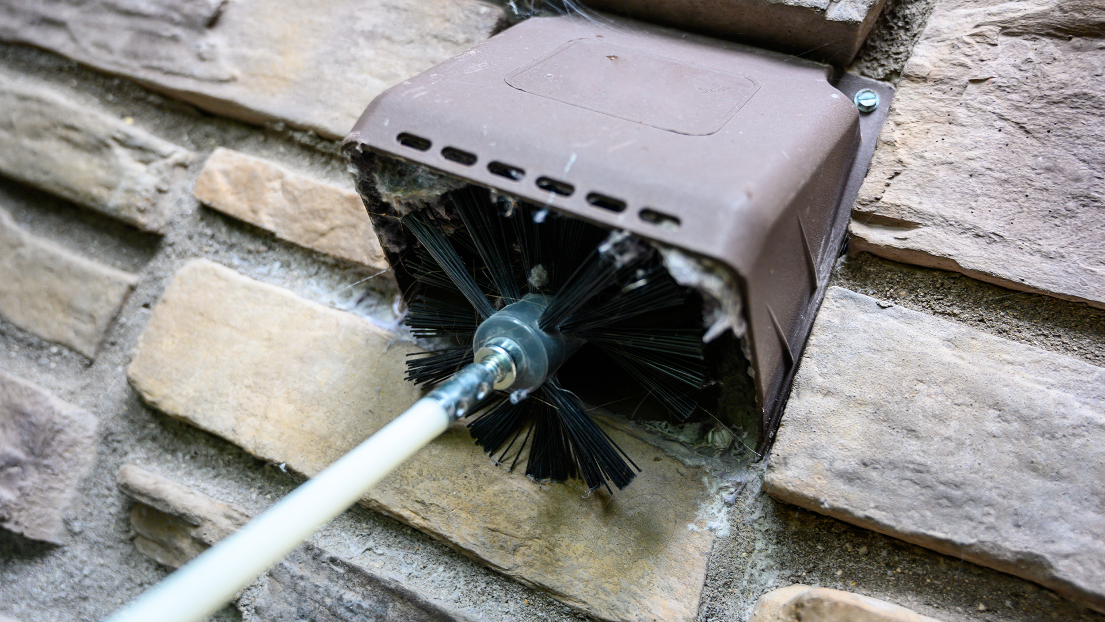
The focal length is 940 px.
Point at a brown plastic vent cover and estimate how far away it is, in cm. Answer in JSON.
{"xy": [652, 158], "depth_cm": 25.8}
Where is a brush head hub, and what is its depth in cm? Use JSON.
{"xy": [525, 343], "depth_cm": 28.7}
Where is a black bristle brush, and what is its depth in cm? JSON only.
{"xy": [572, 310], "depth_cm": 28.4}
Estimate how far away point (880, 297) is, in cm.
30.8
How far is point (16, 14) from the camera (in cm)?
41.6
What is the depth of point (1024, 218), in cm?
29.4
